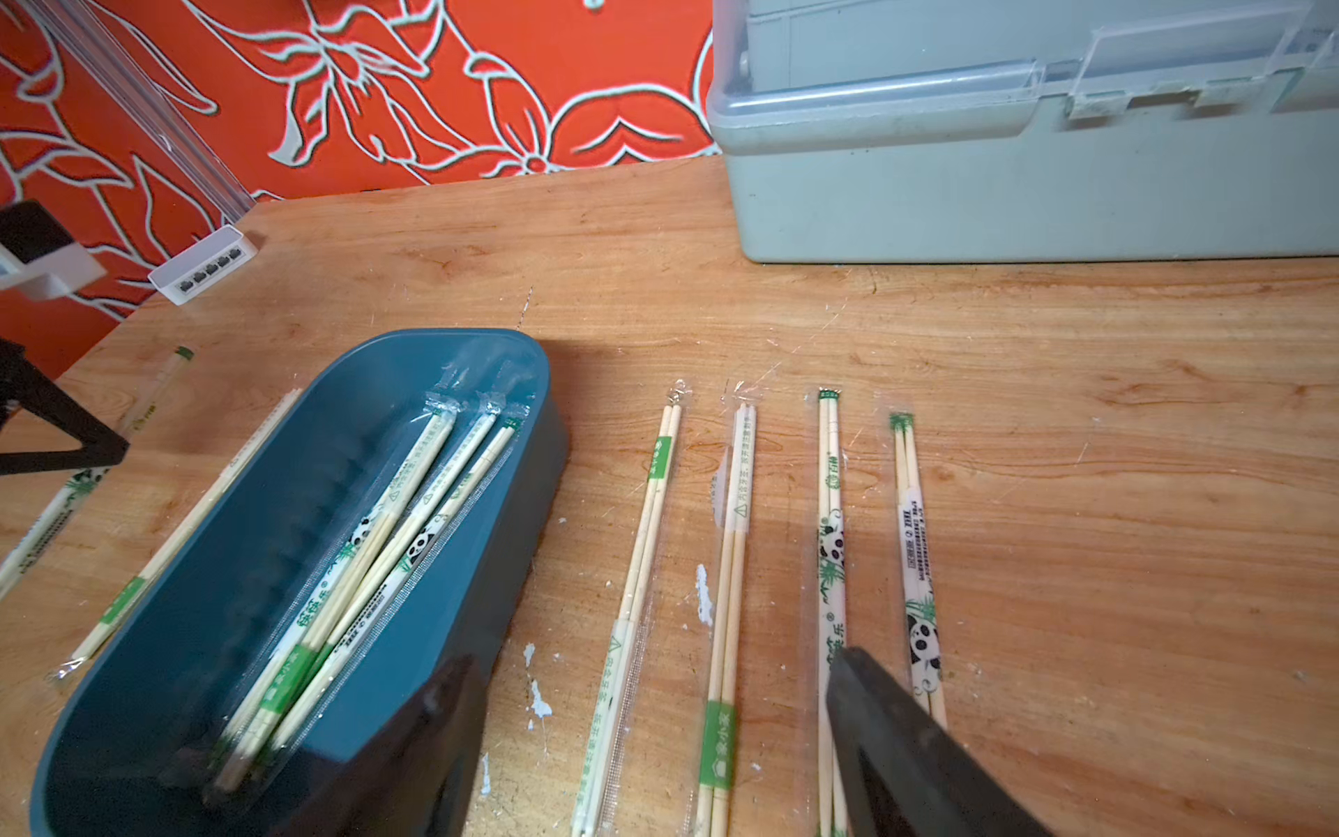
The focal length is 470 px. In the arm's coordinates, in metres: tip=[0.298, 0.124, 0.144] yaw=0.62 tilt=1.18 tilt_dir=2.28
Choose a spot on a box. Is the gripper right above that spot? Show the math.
Box: at (180, 579)
Going straight down, the gripper lands at: (721, 756)
Gap right in the image: about -0.255 m
Gap up in the image: about 0.063 m
Image right, in the arm's axes = (cos(yaw), sin(yaw)) = (cos(0.62), sin(0.62)) = (0.814, 0.581)
Image up, in the arm's axes = (-sin(yaw), cos(yaw)) = (-0.581, 0.814)
Move = gap right * image right + gap up * image up = -0.255 * (0.814, 0.581) + 0.063 * (-0.581, 0.814) = (-0.244, -0.097) m
Goal = tip + move = (0.298, 0.124) + (-0.244, -0.097) = (0.054, 0.027) m
Length of the move = sqrt((-0.244)^2 + (-0.097)^2) = 0.263 m
Lined up (within 0.02 m)? 0.263 >= 0.02, so no
